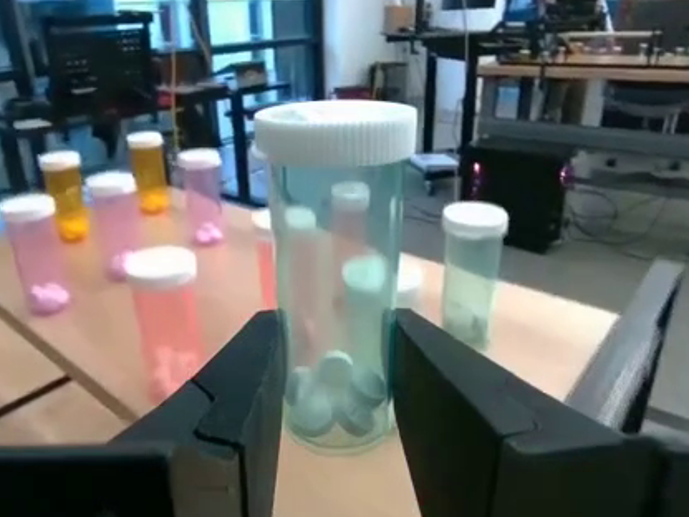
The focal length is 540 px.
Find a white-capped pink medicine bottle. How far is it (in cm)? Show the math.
Pixel: (25, 209)
Opposite edges: (22, 194), (58, 311)
Apparent span = √((58 − 22)² + (311 − 194)²) = 122 px
Physical span ≈ 6.6 cm
Depth = focal length × physical span / apparent span = 540 × 6.6 / 122 = 29.2 cm
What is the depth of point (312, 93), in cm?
523.8
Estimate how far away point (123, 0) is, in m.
3.811
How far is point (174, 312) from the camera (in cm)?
20.3
